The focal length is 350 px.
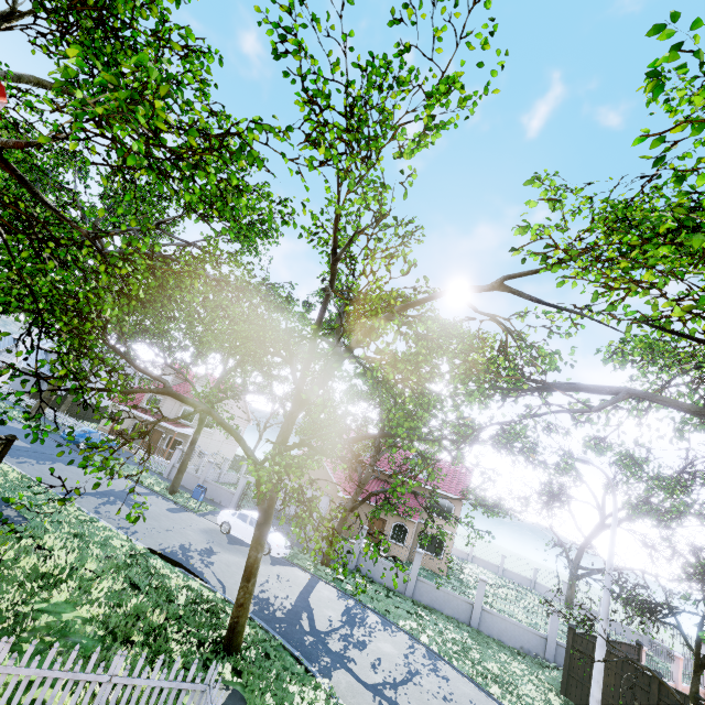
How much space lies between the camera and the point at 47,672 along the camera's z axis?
5.82 metres

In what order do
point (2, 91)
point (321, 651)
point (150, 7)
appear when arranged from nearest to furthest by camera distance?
1. point (2, 91)
2. point (150, 7)
3. point (321, 651)

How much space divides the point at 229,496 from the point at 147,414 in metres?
14.5

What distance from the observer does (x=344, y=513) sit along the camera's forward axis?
711 centimetres

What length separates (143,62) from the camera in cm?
300

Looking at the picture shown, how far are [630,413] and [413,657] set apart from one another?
12099 millimetres

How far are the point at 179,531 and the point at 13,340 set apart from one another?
51.4 meters

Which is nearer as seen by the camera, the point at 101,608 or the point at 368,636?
the point at 101,608

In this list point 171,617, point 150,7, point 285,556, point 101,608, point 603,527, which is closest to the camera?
point 150,7

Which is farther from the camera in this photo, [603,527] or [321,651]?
[603,527]

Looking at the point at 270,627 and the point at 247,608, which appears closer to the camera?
the point at 247,608

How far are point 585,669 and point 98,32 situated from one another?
24.7 m

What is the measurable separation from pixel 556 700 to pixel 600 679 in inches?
183

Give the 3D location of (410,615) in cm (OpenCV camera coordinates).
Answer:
(289, 1314, 1762)

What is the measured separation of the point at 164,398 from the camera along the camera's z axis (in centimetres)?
3681

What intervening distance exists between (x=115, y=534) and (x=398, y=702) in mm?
11974

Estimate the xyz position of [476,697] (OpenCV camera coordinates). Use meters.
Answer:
(4.27, 11.90, 12.15)

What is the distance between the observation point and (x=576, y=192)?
312 inches

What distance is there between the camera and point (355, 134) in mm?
6848

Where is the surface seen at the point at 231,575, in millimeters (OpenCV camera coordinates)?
(-5018, 9280, 14664)

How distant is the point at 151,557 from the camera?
530 inches

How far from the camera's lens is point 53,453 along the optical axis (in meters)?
23.3

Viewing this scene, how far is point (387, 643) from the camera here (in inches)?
539
